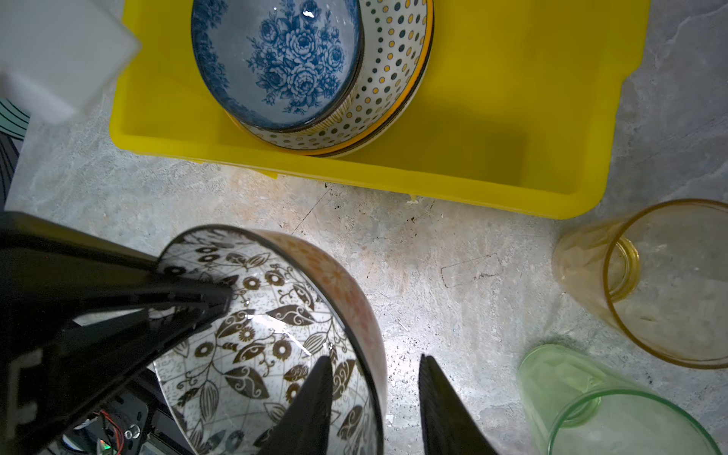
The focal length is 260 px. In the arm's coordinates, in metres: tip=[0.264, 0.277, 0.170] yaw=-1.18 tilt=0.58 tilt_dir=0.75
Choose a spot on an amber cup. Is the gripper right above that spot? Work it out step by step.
Amber cup: at (649, 283)
Where the gripper would land: (371, 370)
Gap right in the picture ≈ 0.196 m
Gap up in the picture ≈ 0.012 m
Picture right, in the arm's axes = (cos(yaw), sin(yaw)) = (cos(-1.18), sin(-1.18)) = (0.381, -0.925)
Picture up, in the arm's axes = (-sin(yaw), cos(yaw)) = (0.925, 0.381)
Move = gap right * picture right + gap up * picture up = 0.196 * (0.381, -0.925) + 0.012 * (0.925, 0.381) = (0.086, -0.177) m
New position = tip + move = (0.264, 0.277) + (0.086, -0.177) = (0.350, 0.100) m
Length of the move = sqrt(0.086^2 + (-0.177)^2) = 0.197 m
Lined up (within 0.02 m)? 0.197 >= 0.02, so no
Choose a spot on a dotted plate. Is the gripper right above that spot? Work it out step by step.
Dotted plate: at (385, 78)
Where the gripper would land: (371, 370)
Gap right in the picture ≈ -0.015 m, after correcting for the viewing angle (in raw pixels, the point is right of the landing spot)
Gap up in the picture ≈ 0.184 m
Picture right, in the arm's axes = (cos(yaw), sin(yaw)) = (cos(-1.18), sin(-1.18)) = (0.381, -0.925)
Picture up, in the arm's axes = (-sin(yaw), cos(yaw)) = (0.925, 0.381)
Move = gap right * picture right + gap up * picture up = -0.015 * (0.381, -0.925) + 0.184 * (0.925, 0.381) = (0.164, 0.084) m
New position = tip + move = (0.264, 0.277) + (0.164, 0.084) = (0.428, 0.361) m
Length of the move = sqrt(0.164^2 + 0.084^2) = 0.184 m
Lined up (within 0.02 m)? 0.184 >= 0.02, so no
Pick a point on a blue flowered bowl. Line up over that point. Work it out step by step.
Blue flowered bowl: at (283, 59)
Where the gripper would land: (371, 370)
Gap right in the picture ≈ -0.096 m
Gap up in the picture ≈ 0.188 m
Picture right, in the arm's axes = (cos(yaw), sin(yaw)) = (cos(-1.18), sin(-1.18)) = (0.381, -0.925)
Picture up, in the arm's axes = (-sin(yaw), cos(yaw)) = (0.925, 0.381)
Move = gap right * picture right + gap up * picture up = -0.096 * (0.381, -0.925) + 0.188 * (0.925, 0.381) = (0.137, 0.160) m
New position = tip + move = (0.264, 0.277) + (0.137, 0.160) = (0.401, 0.437) m
Length of the move = sqrt(0.137^2 + 0.160^2) = 0.211 m
Lined up already (within 0.02 m)? 0.211 >= 0.02, so no
